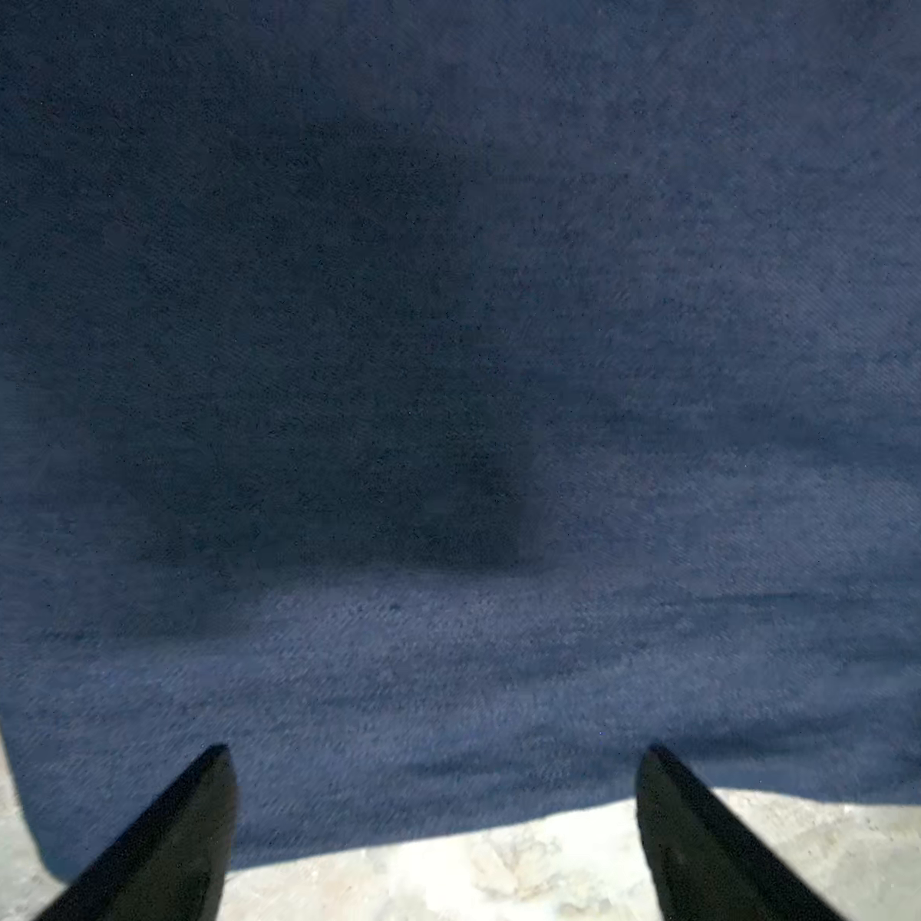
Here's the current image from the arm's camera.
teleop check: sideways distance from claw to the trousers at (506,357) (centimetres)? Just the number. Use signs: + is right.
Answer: 1.6
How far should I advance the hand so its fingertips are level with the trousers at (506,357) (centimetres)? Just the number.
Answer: 5.5
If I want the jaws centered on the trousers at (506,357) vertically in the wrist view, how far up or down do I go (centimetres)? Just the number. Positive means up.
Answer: 5.6
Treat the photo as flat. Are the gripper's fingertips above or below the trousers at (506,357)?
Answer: below
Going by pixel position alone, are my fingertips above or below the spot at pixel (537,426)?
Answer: below
